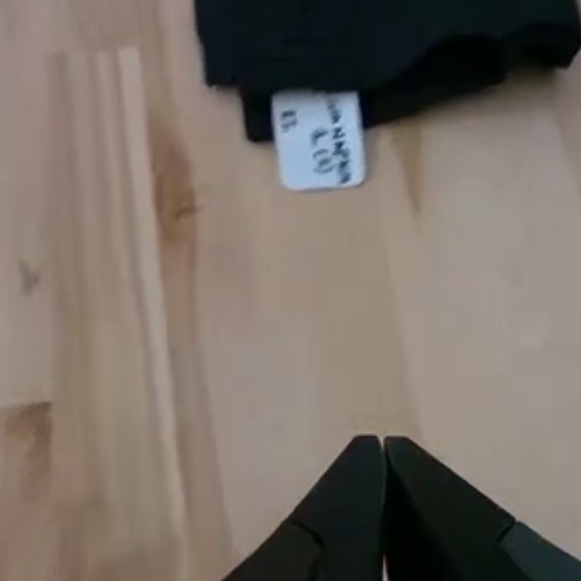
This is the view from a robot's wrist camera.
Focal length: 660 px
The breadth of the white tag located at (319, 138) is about 0.037 metres.
